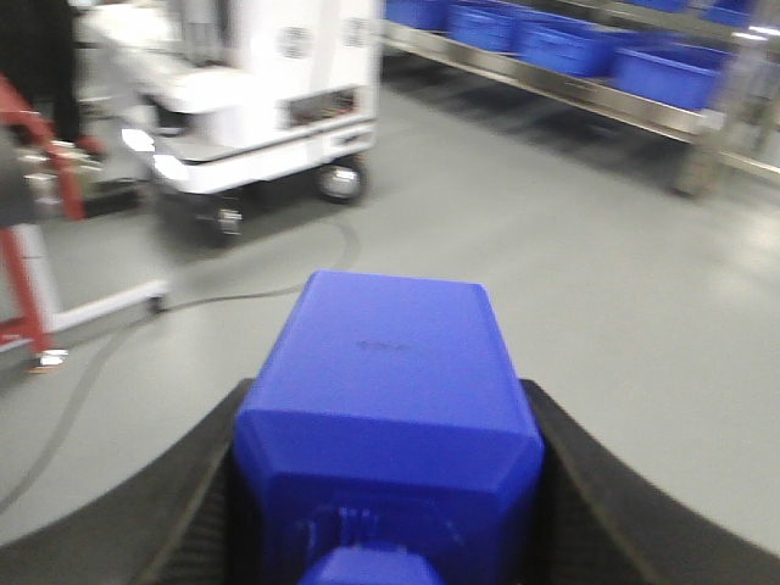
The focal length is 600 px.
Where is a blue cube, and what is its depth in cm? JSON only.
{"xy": [388, 354], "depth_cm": 11.1}
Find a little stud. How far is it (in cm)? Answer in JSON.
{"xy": [355, 567], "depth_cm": 7.8}
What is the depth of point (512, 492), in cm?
8.6
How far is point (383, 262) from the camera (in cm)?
198.5
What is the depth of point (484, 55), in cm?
283.2
